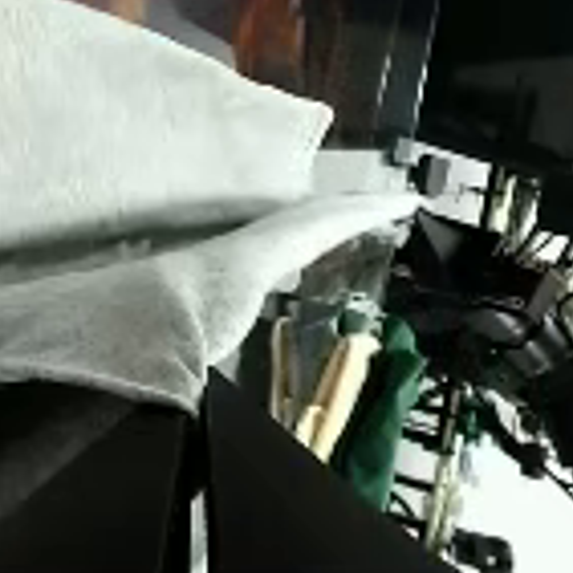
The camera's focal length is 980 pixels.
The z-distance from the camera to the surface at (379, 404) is 39.5 in.
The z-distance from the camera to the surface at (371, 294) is 46.0 in.
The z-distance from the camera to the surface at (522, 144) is 63.5 in.
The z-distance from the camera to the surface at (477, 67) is 62.6 in.
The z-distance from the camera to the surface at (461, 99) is 63.7 in.
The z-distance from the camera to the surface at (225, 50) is 22.5 in.
